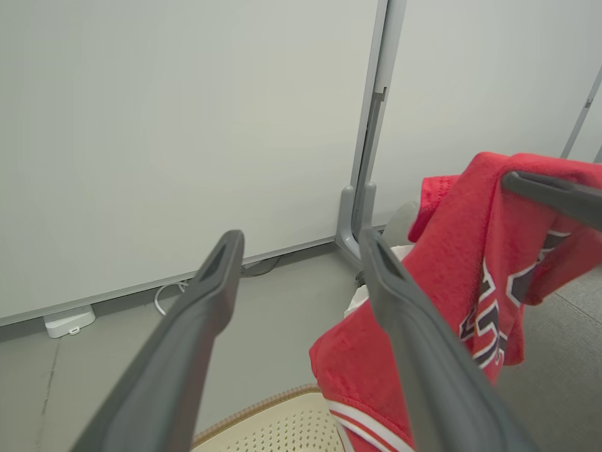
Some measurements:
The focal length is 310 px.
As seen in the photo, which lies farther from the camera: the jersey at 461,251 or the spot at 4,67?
spot at 4,67
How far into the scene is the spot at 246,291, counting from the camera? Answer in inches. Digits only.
31.9
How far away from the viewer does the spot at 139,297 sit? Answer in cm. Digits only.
77.6
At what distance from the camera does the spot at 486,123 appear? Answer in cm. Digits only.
95.0
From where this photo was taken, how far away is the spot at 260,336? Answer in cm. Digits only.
69.5
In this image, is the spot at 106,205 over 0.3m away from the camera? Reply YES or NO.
YES
